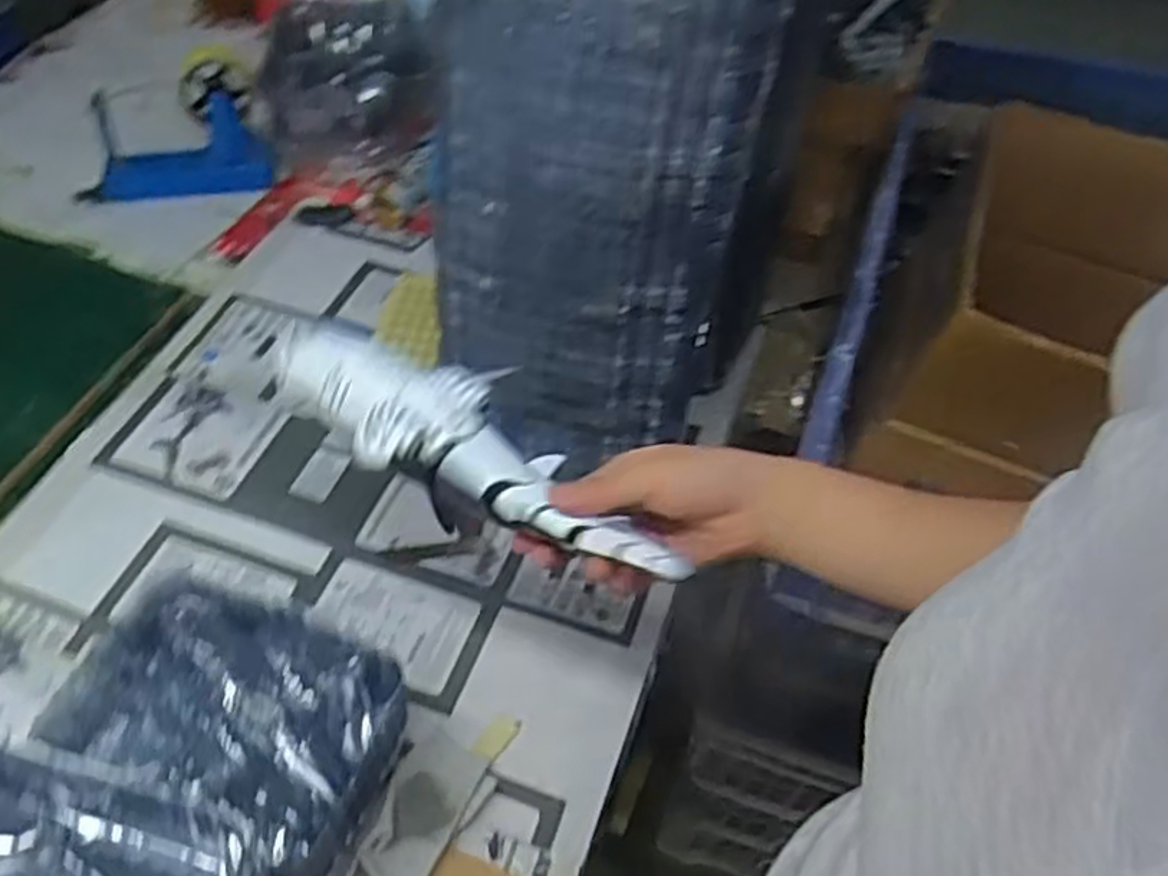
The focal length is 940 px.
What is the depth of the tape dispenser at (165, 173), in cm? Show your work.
Edges: (90, 187), (271, 187)
Real size ≈ 21.8 cm
Apparent size = 271 − 90 = 181 px
Depth = focal length × real size ÷ apparent size = 940 × 21.8 ÷ 181 = 113.2 cm
